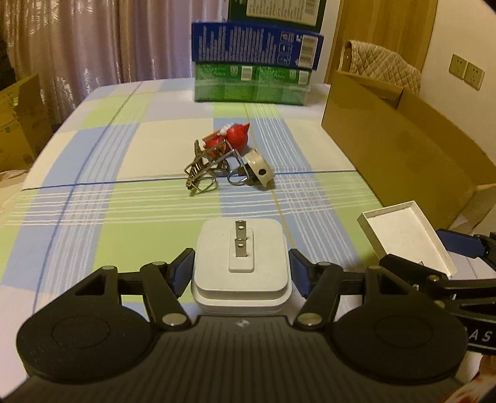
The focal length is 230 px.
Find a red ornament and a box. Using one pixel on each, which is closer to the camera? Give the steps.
Red ornament: at (236, 135), depth ≈ 32.9 cm
Box: at (216, 42), depth ≈ 39.3 cm
Comparison: 32.9 < 39.3
Answer: red ornament
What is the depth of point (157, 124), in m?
0.41
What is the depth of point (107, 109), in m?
0.45
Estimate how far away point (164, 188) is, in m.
0.29
